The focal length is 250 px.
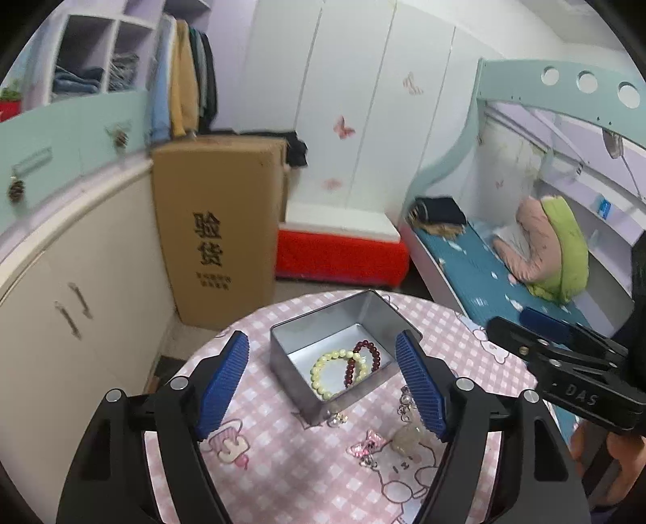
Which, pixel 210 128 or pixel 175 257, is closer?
pixel 175 257

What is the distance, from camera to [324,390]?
258mm

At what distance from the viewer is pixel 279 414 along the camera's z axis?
0.23m

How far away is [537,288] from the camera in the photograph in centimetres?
106.1

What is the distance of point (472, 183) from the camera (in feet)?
4.85

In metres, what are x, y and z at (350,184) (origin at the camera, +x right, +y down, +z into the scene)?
(0.162, -0.534, 1.489)

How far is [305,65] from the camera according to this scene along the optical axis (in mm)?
1023

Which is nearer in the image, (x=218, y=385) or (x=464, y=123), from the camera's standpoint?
(x=218, y=385)

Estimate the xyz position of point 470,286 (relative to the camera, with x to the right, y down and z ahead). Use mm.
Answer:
(668, 75, 1009)

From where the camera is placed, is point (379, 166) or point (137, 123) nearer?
point (137, 123)

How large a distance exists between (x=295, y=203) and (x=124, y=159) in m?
1.03

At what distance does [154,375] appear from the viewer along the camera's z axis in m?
0.83

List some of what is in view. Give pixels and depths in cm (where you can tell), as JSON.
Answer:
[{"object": "metal tin", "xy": [311, 343], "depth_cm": 30.8}, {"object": "pale green bracelet", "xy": [328, 373]}, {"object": "bench", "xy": [290, 464], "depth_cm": 18.5}]

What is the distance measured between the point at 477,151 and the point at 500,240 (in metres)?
0.63

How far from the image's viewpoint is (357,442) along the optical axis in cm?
21.3

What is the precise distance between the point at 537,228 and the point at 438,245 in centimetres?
68.1

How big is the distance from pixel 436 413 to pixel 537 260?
1.52 m

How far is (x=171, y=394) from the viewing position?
63mm
